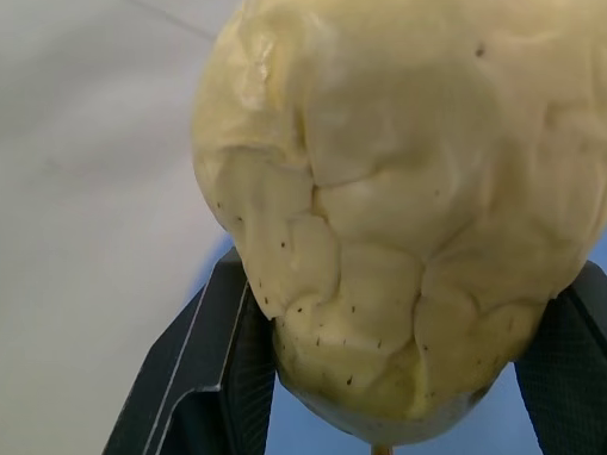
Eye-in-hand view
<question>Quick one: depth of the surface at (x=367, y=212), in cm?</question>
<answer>5.6 centimetres</answer>
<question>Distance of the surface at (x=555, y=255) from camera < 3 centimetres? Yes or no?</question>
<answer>no</answer>
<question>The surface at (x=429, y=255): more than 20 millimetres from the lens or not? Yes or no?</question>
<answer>yes</answer>
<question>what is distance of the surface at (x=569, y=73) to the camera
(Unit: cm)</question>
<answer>5.7 centimetres</answer>
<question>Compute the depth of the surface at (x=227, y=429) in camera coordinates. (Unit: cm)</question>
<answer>6.1 centimetres</answer>
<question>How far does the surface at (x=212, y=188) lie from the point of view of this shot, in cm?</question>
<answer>6.6 centimetres</answer>
